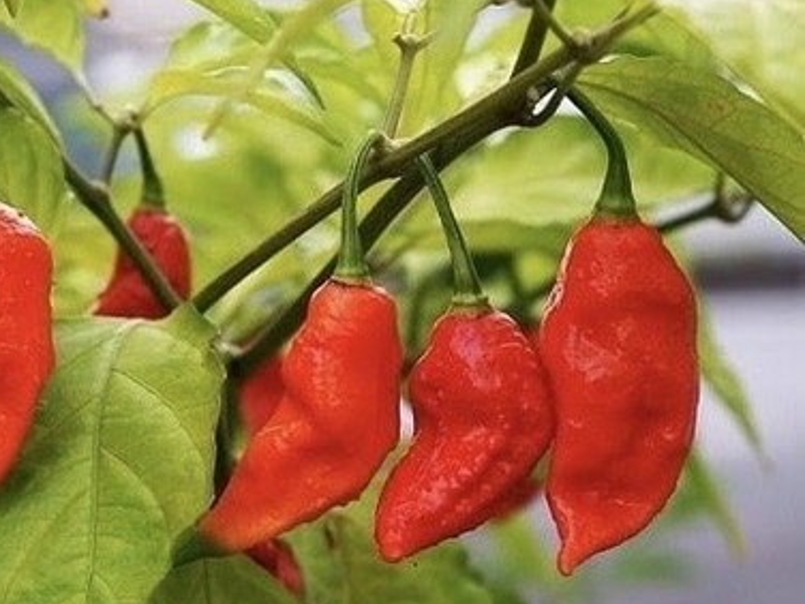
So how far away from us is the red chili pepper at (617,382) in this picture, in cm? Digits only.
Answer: 50.0
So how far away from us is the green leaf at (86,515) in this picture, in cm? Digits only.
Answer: 49.3
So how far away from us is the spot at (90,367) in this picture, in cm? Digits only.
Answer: 51.8
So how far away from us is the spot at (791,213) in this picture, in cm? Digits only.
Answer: 49.1
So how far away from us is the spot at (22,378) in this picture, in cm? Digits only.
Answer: 50.1
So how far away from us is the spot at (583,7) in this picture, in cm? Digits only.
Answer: 58.4
